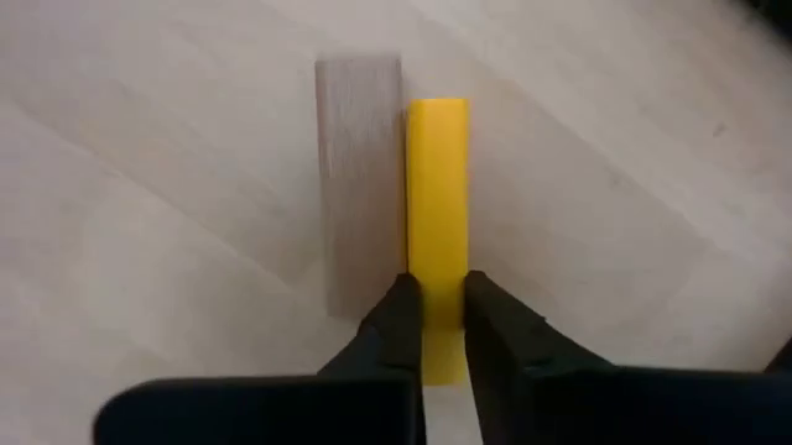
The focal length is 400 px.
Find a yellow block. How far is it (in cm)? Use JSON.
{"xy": [436, 115], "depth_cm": 10.6}
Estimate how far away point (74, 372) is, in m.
0.133
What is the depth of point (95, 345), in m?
0.133
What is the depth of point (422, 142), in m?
0.107
